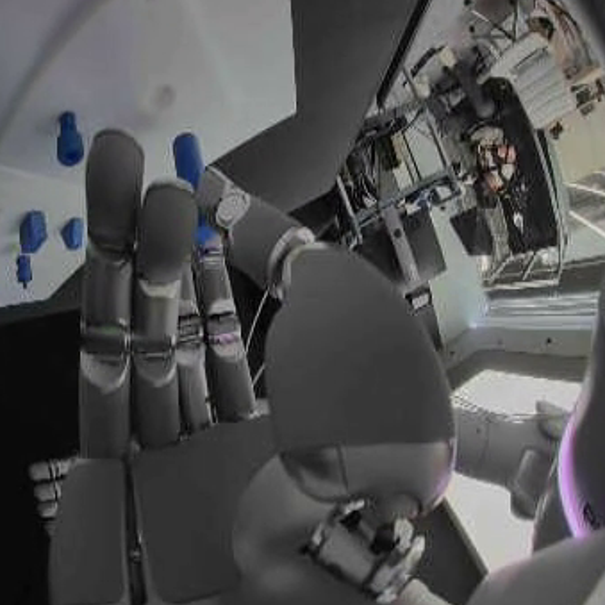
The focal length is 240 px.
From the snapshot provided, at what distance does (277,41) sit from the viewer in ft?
0.354

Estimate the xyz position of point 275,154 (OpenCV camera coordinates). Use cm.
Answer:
(-2.8, -13.9, 25.9)

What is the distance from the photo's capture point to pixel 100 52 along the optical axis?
0.050 meters

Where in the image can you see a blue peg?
[188,154]

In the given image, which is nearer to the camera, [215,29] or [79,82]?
[79,82]

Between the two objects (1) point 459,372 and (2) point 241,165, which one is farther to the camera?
(1) point 459,372

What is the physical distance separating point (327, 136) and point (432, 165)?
3283 mm

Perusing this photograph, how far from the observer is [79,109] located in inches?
2.52

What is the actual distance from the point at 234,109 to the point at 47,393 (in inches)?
31.43

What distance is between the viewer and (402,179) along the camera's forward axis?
9.413ft

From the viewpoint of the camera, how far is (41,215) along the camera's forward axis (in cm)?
9.3

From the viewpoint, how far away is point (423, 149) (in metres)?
2.750

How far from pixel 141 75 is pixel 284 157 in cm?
22.0

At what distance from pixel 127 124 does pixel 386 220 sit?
1225 mm

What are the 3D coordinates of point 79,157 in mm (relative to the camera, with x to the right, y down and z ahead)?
(-99, -52, 68)

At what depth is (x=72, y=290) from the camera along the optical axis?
26.6cm

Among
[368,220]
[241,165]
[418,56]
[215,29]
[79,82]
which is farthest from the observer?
[418,56]

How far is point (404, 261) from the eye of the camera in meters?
1.182
